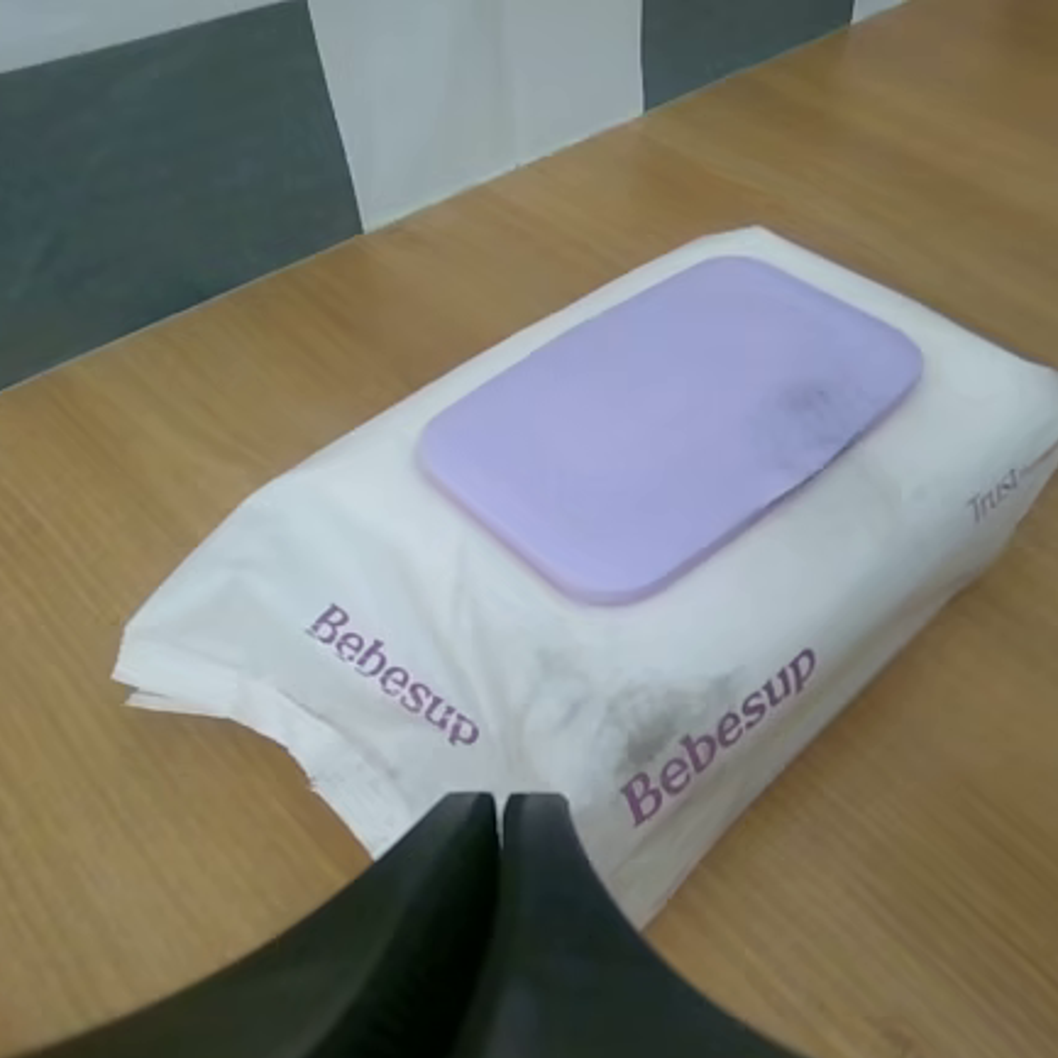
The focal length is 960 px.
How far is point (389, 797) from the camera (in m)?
0.192
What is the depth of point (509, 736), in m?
0.176
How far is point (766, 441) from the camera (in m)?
0.197
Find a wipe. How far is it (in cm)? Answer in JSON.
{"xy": [353, 616], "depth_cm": 19.4}
